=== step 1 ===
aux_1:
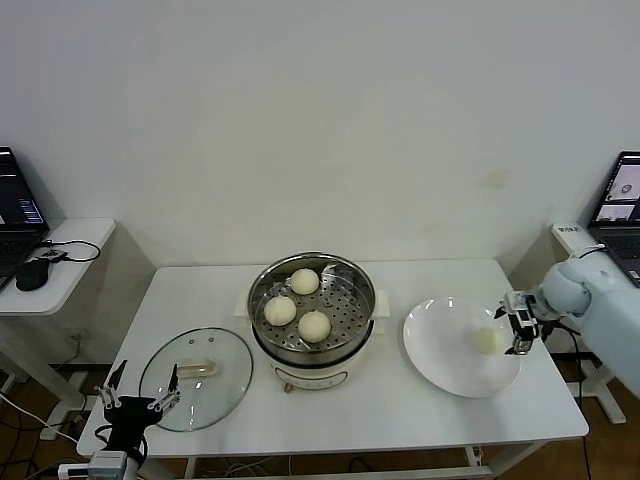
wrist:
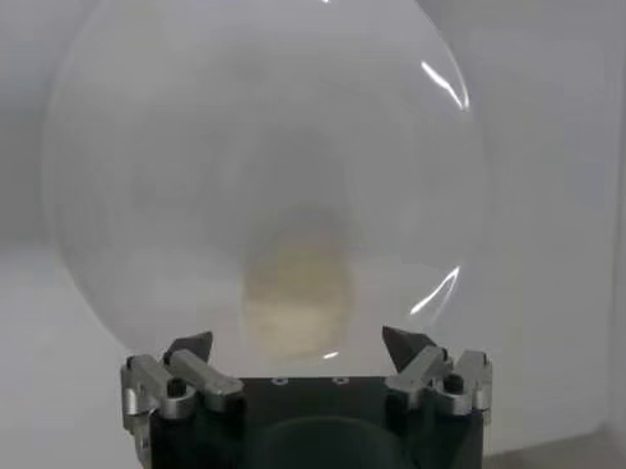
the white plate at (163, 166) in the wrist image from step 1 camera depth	11 inches
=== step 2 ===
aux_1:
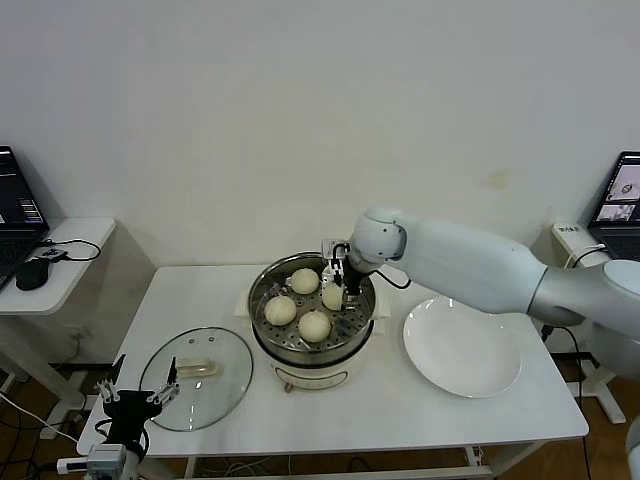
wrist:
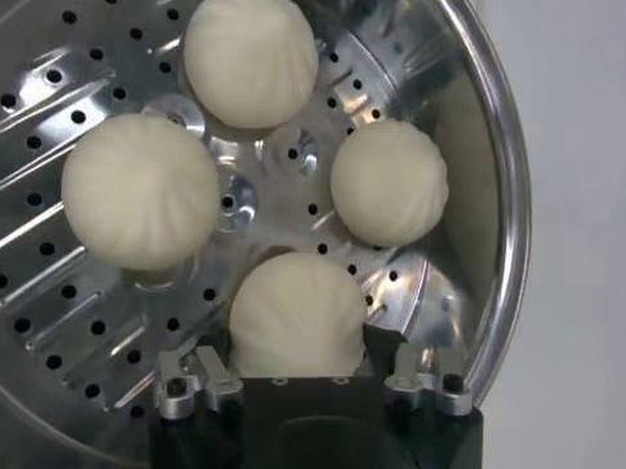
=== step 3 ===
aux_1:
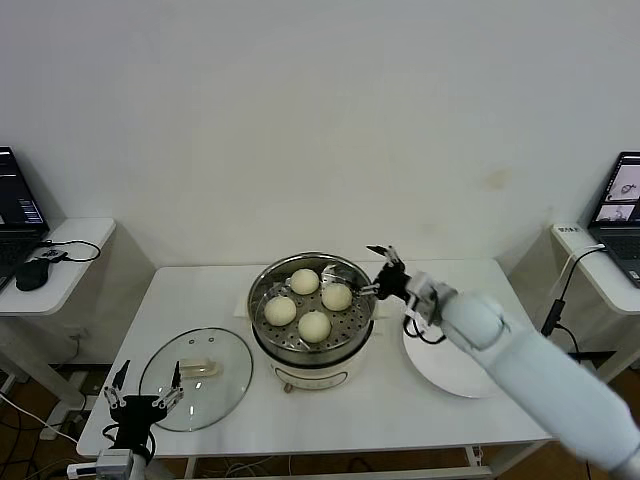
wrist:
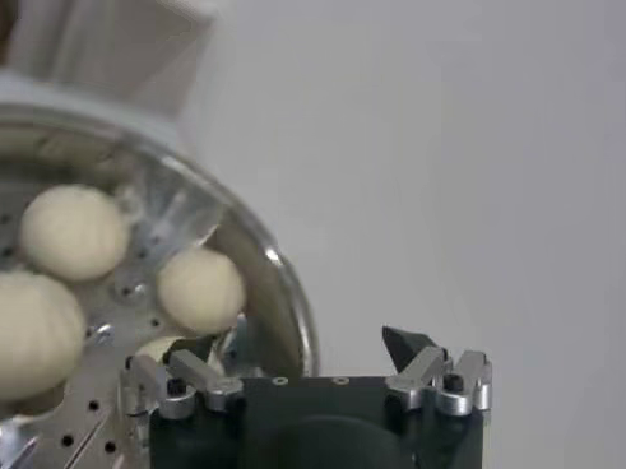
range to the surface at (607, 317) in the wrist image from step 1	17 inches
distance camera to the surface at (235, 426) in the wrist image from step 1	5 inches
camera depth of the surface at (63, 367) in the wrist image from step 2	8 inches
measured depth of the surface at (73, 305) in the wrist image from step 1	10 inches
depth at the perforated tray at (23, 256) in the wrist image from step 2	7 inches
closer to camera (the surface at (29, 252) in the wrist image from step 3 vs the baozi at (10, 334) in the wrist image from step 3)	the baozi at (10, 334) in the wrist image from step 3
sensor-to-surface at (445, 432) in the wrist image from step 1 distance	6 inches
